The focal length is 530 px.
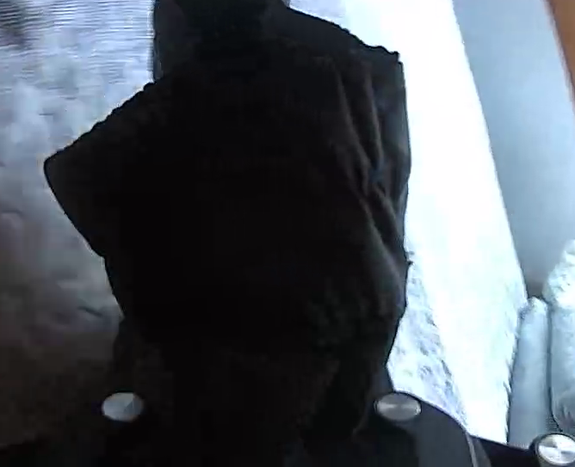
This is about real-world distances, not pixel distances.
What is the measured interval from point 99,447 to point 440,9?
142.4cm

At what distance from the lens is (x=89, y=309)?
0.248 m

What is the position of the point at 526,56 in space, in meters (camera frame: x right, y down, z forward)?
(0.924, -0.659, 1.806)

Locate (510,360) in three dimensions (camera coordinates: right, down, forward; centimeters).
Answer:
(59.2, 34.6, 130.1)

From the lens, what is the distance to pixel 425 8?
1145 mm

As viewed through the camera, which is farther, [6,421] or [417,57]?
[417,57]

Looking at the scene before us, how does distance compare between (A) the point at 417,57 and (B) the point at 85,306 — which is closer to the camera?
(B) the point at 85,306

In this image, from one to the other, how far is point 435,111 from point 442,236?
0.904ft

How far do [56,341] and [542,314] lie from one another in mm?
1419

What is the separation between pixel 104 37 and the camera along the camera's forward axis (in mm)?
287

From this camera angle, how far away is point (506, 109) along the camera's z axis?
1.917m

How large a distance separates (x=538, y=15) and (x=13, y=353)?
2.042 meters

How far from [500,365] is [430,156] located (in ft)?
1.983

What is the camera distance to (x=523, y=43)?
178.5cm

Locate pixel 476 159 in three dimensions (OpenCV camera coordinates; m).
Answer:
(0.500, -0.188, 1.330)

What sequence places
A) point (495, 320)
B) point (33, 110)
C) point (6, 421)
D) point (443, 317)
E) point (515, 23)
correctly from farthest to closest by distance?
point (515, 23) → point (495, 320) → point (443, 317) → point (33, 110) → point (6, 421)

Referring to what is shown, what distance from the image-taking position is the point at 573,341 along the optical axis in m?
1.196

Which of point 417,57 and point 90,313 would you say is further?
point 417,57

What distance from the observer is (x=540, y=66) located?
1.800 meters

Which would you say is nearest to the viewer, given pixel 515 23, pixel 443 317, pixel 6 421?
pixel 6 421

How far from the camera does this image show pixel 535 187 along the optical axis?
6.591 feet

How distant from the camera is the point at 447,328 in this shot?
86.7 centimetres

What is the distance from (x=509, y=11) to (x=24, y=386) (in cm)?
202.4
